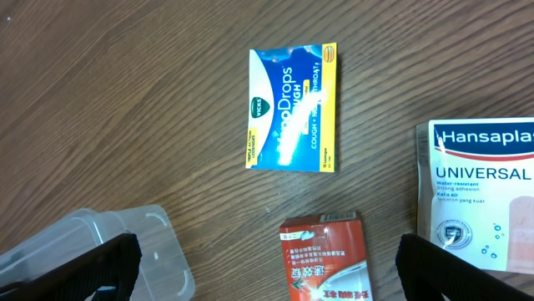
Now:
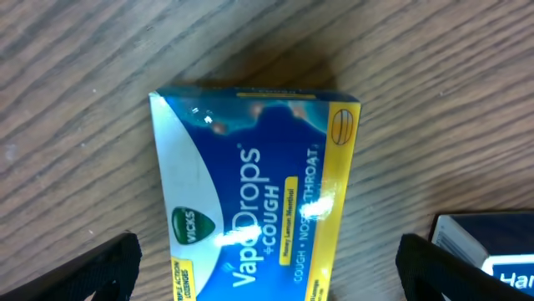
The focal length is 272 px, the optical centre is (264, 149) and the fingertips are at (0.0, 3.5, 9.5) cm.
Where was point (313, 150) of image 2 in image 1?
[316, 66]
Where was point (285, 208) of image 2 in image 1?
[304, 96]
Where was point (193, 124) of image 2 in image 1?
[264, 59]
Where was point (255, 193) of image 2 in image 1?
[289, 88]
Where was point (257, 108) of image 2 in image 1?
[290, 50]
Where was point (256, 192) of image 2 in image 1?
[289, 88]
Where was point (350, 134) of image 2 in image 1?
[333, 57]
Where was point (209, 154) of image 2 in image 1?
[270, 71]
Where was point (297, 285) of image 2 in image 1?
[314, 150]
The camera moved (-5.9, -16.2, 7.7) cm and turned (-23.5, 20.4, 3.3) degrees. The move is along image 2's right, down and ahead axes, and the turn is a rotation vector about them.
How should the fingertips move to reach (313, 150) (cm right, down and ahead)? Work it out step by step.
In image 1: (316, 66)
Lens distortion: small
With the camera's turn undone = (316, 66) rotated by (23.5, -20.4, -3.3) degrees = (207, -84)
Disparity in y = -84 - 150 = -234 px
Pixels from centre = -84 - 149 = -233 px
Depth = (focal length * move down - pixels from centre * move ahead) / disparity = (272 * (-16.2) - (-233) * 7.7) / (-234) = (-4406.4 - (-1794.1)) / (-234) = -2612.3 / (-234) = 11.2 cm
Right of the camera = (x - centre x) * depth / focal length = (313 - 264) * 11.2 / 272 = 2.0 cm
Down from the camera = (y - centre y) * depth / focal length = (150 - 149) * 11.2 / 272 = 0.0 cm
From the fingertips = (right, down, depth) - fingertips = (2.0, 0.0, 11.2) - (0.0, 3.5, 9.5) = (2.0, -3.5, 1.7) cm
Would the fingertips close on that exact spot? no
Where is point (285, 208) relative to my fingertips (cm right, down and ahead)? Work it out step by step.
In image 1: (304, 96)
Lens distortion: small
With the camera's turn undone = (304, 96) rotated by (23.5, -20.4, -3.3) degrees = (195, -41)
Disparity in y = -41 - 208 = -249 px
Pixels from centre = -41 - 149 = -190 px
Depth = (focal length * move down - pixels from centre * move ahead) / disparity = (272 * (-16.2) - (-190) * 7.7) / (-249) = (-4406.4 - (-1463)) / (-249) = -2943.4 / (-249) = 11.8 cm
Right of the camera = (x - centre x) * depth / focal length = (285 - 264) * 11.8 / 272 = 0.9 cm
Down from the camera = (y - centre y) * depth / focal length = (208 - 149) * 11.8 / 272 = 2.6 cm
From the fingertips = (right, down, depth) - fingertips = (0.9, 2.6, 11.8) - (0.0, 3.5, 9.5) = (0.9, -0.9, 2.3) cm
Would the fingertips close on that exact spot? no
